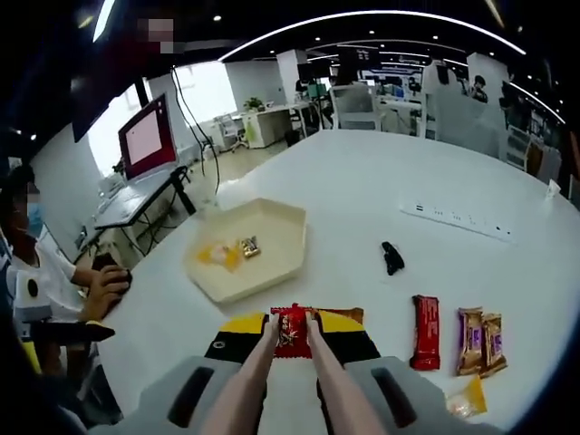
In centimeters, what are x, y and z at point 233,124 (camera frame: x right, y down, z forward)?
(-134.4, -224.6, 376.0)

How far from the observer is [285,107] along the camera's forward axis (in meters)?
3.317

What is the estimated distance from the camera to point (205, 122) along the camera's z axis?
3.975 metres

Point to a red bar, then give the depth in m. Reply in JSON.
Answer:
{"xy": [424, 332], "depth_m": 0.143}

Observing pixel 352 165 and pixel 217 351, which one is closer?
pixel 217 351

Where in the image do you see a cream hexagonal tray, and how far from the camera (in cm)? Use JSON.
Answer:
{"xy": [288, 237], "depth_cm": 30.9}

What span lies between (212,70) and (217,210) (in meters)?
5.468

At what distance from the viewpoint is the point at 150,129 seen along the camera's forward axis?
42.6 centimetres

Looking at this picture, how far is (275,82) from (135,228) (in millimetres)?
5951

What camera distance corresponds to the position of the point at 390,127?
74.70 inches

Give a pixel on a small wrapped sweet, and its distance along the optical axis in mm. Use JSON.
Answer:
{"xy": [248, 246], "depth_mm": 299}

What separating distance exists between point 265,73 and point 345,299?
666.4cm

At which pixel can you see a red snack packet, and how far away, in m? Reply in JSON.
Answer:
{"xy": [292, 332], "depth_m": 0.111}

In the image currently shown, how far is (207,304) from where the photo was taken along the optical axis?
23.7 centimetres

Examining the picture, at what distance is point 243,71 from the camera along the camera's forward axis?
4103 millimetres

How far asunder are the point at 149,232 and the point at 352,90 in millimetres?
2873

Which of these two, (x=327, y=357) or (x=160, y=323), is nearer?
(x=327, y=357)

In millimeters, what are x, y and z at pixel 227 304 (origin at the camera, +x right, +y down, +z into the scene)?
(-89, 110, 235)

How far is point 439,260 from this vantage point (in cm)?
21.7

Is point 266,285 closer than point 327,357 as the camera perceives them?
No

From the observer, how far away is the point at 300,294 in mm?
232

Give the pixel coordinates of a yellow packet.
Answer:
(468,399)

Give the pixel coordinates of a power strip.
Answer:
(458, 219)
